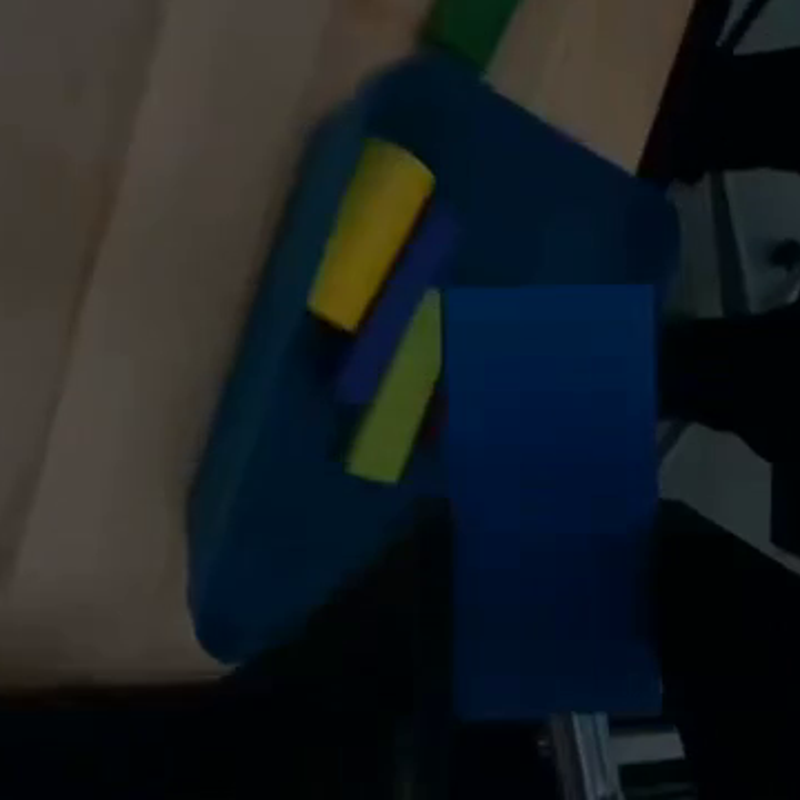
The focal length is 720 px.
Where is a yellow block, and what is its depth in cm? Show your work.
Position in the image: (392, 185)
Opposite edges: (323, 318), (406, 151)
Size in the image = √((406 - 323)² + (318 - 151)²) = 186 px
Actual size ≈ 6.0 cm
Depth = focal length · actual size / size in the image = 720 · 6.0 / 186 = 23.2 cm
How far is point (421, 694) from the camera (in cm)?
7.0
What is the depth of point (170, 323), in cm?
23.7
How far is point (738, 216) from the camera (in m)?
1.194
